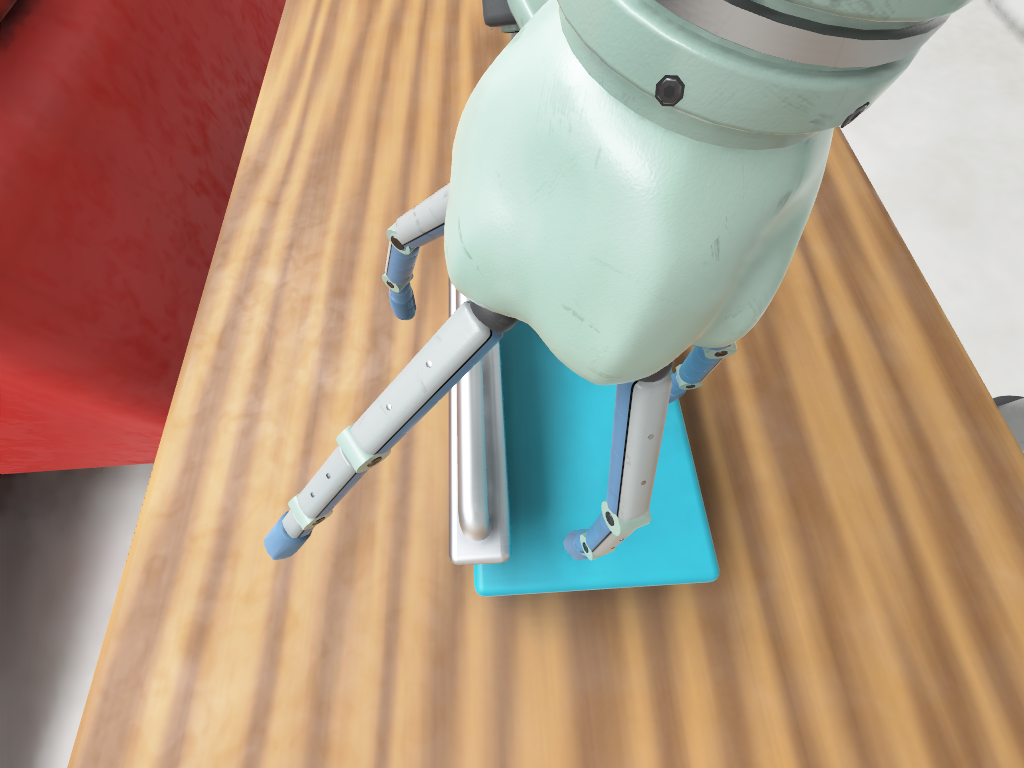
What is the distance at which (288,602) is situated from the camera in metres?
0.330

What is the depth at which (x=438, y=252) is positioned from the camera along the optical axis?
0.463 metres

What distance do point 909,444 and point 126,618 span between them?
67.7cm

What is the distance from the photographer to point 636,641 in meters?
0.308

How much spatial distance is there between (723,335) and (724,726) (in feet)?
1.070

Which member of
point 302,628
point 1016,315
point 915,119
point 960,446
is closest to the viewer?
point 302,628

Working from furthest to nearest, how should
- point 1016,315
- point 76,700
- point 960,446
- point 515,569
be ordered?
point 1016,315 > point 76,700 > point 960,446 > point 515,569

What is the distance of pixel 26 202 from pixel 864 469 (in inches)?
36.64

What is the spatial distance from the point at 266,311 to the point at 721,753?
0.555 m

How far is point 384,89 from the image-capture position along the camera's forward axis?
1.917 ft

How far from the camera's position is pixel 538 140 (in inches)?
2.96

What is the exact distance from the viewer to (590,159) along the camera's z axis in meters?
0.070

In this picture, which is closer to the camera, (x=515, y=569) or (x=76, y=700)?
(x=515, y=569)

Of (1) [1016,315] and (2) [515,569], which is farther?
(1) [1016,315]

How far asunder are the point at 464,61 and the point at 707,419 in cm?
61.3

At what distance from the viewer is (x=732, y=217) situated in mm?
71

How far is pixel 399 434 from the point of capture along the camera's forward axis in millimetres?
134

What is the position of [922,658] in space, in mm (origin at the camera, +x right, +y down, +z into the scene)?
(299, 200, 296)

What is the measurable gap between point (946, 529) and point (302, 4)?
1.094 metres

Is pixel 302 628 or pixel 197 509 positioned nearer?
pixel 302 628

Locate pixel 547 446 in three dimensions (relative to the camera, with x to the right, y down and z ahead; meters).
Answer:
(0.026, 0.045, 0.294)

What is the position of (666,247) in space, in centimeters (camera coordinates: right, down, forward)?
(2.8, -2.4, 7.3)

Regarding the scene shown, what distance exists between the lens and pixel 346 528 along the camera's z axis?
35.0 centimetres
